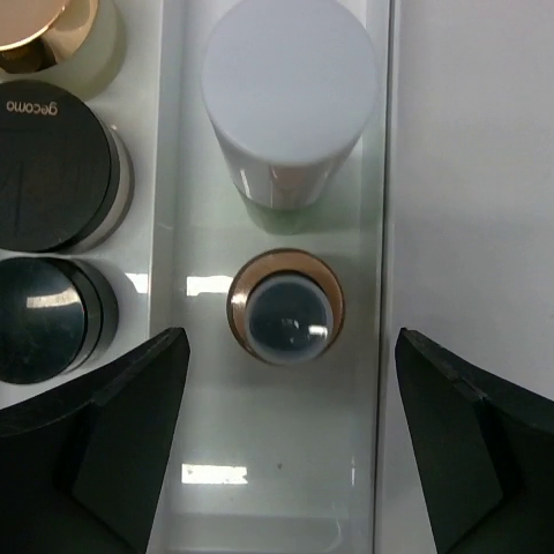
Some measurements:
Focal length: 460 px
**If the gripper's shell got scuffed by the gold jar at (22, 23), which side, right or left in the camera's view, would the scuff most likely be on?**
left

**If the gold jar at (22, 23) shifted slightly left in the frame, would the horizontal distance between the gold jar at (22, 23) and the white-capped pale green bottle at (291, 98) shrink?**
no

